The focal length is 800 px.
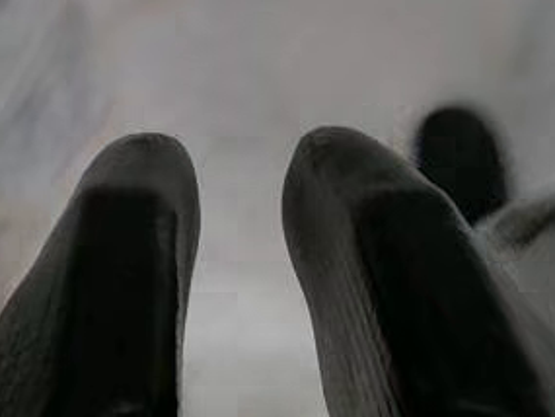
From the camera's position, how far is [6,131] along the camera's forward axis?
759mm

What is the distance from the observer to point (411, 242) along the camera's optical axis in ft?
0.239

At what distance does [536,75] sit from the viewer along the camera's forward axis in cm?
66.9

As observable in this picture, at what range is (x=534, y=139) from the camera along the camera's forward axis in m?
0.677

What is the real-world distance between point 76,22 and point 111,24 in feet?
0.123

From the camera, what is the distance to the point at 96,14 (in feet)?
2.370

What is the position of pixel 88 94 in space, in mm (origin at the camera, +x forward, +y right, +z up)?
(734, -182, 109)

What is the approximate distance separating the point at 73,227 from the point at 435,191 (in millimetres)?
36

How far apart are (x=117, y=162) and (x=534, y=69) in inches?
25.11

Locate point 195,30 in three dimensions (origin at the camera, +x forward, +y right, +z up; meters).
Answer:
(0.705, -0.076, 0.164)

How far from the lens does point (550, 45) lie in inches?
26.17

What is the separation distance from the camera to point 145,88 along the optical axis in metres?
0.721

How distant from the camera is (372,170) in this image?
0.282 ft

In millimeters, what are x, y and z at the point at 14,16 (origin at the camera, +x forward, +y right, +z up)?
(742, -262, 190)

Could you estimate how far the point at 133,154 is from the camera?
0.086 metres
